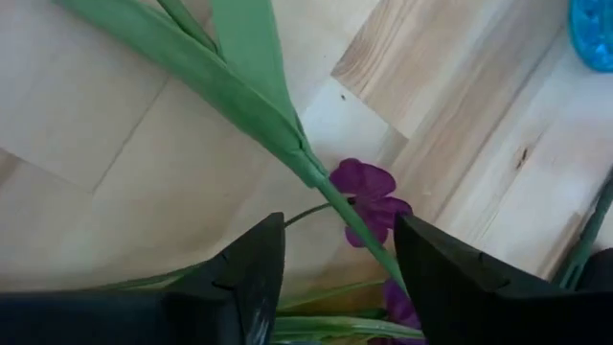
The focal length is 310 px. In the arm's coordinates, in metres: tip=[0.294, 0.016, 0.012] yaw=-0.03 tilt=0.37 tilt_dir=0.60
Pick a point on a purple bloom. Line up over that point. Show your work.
Purple bloom: pixel (369, 195)
Where the gripper would land: (323, 213)
Error right in the picture ≈ 0.019 m
Error up in the picture ≈ 0.007 m
Picture right, in the arm's axes = (cos(yaw), sin(yaw)) = (cos(-0.03), sin(-0.03)) = (1.000, -0.030)
Picture up, in the arm's axes = (-sin(yaw), cos(yaw)) = (0.030, 1.000)
Move = error right × picture right + error up × picture up = 0.019 × (1.000, -0.030) + 0.007 × (0.030, 1.000) = (0.019, 0.006) m
Target = tip + move = (0.294, 0.016) + (0.019, 0.006) = (0.313, 0.022) m
Length of the move = √(0.019² + 0.006²) = 0.01992 m
Already lined up (within 0.02 m)? 0.01992 < 0.02, so yes
